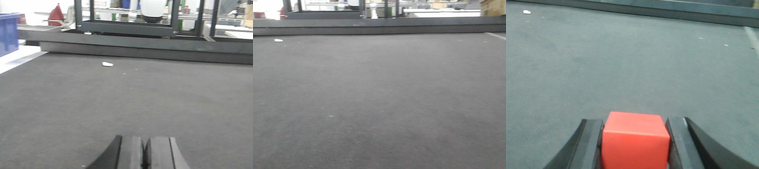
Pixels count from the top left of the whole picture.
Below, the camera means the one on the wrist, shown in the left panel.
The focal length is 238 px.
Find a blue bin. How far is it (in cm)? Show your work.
Pixel: (3, 35)
Endpoints: (5, 13), (5, 54)
Apparent span = 54 - 13 = 41 px
Real span ≈ 15.5 cm
Depth = focal length · real span / apparent span = 238 · 15.5 / 41 = 90.0 cm
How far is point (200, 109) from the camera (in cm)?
53.8
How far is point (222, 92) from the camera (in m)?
0.646
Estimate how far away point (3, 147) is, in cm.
36.3
